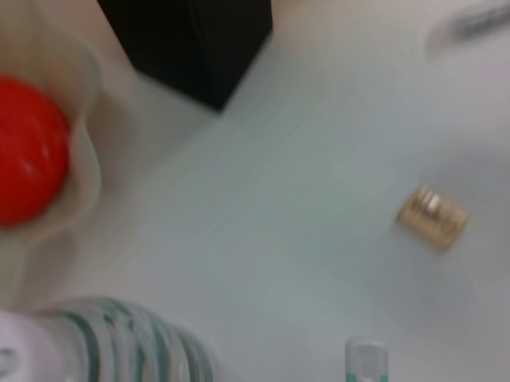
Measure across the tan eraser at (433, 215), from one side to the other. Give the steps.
Real span ≈ 2.4 cm
Edge pixels: (420, 236), (445, 199)
Span in the image = √((445 − 420)² + (236 − 199)²) = 45 px
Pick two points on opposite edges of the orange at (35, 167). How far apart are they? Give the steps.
Real span ≈ 7.5 cm
Edge pixels: (35, 89), (35, 217)
Span in the image = 217 − 89 = 128 px
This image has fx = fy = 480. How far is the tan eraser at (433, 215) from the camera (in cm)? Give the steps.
Distance from the camera = focal length × real span ÷ span in the image = 480 × 2.4 ÷ 45 = 25.6 cm
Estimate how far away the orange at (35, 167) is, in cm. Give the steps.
Distance from the camera = focal length × real span ÷ span in the image = 480 × 7.5 ÷ 128 = 28.1 cm
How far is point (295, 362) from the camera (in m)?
0.257
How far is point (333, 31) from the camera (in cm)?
30.8
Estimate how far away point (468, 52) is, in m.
0.293
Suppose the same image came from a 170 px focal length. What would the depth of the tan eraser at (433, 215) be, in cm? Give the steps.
Distance from the camera = focal length × real span ÷ span in the image = 170 × 2.4 ÷ 45 = 9.1 cm
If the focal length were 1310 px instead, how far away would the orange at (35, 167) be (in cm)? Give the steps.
Distance from the camera = focal length × real span ÷ span in the image = 1310 × 7.5 ÷ 128 = 76.8 cm
